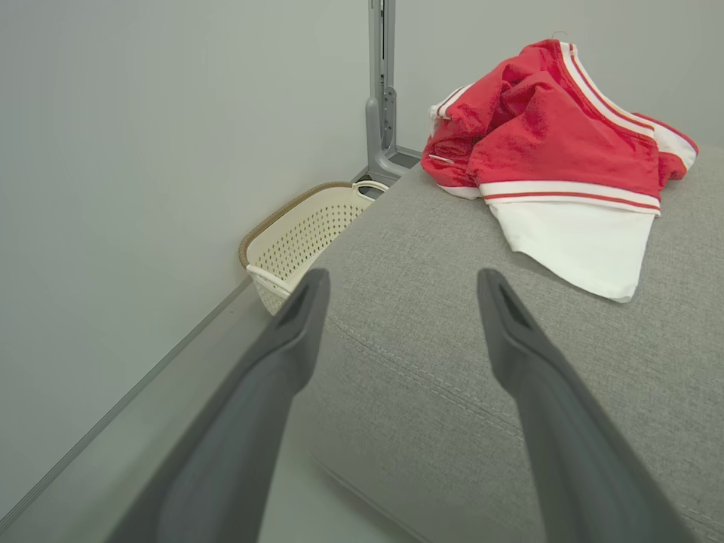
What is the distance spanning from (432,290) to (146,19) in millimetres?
420

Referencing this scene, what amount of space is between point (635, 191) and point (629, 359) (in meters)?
0.17

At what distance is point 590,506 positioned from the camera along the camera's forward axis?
0.170 feet

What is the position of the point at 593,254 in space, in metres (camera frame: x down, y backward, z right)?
(-0.013, -0.270, 0.180)

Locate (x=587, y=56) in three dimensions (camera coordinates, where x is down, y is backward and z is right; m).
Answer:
(-0.424, -0.665, 0.443)

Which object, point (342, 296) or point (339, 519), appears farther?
point (339, 519)

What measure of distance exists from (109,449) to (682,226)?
703 mm

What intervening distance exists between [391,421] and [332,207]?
579mm

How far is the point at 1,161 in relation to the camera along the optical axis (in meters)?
0.33

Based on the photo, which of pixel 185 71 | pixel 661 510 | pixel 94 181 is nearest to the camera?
pixel 661 510

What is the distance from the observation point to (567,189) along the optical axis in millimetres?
303

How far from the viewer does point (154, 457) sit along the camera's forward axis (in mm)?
500

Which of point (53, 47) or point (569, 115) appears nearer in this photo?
point (569, 115)

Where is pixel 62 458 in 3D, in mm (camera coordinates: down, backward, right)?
(236, -479, -376)

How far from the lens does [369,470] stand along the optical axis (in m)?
0.31

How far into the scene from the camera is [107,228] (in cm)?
43.5

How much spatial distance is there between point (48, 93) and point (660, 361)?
21.49 inches

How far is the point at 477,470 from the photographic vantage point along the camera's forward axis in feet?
0.78

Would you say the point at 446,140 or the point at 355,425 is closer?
the point at 355,425

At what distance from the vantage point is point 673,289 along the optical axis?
24.6 centimetres

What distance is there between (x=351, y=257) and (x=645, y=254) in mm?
239

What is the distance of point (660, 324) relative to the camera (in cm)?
23.2

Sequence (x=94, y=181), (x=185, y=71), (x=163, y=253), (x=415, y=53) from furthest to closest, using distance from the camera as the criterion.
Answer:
(x=415, y=53)
(x=163, y=253)
(x=185, y=71)
(x=94, y=181)
